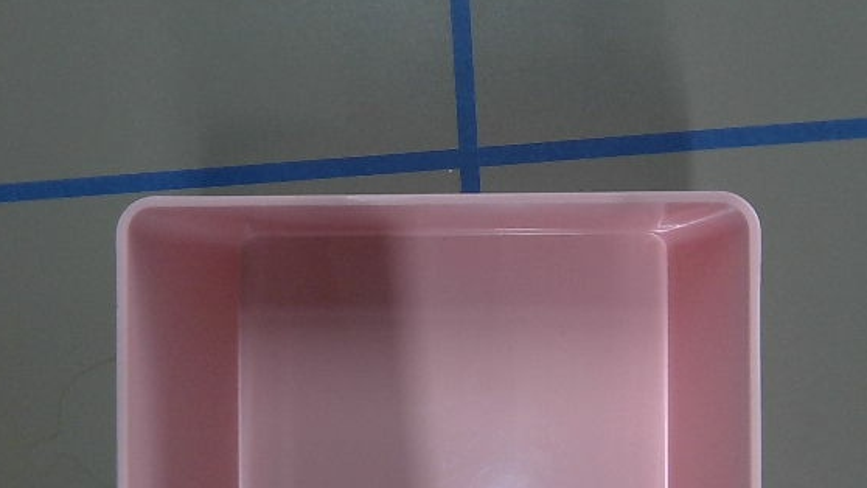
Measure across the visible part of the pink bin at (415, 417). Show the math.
True span ≈ 24.4 cm
Edge pixels: (118, 415), (759, 415)
Span in pixels = 759 - 118 = 641 px
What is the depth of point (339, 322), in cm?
37.2
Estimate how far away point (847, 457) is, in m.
0.359
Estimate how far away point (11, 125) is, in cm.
38.8
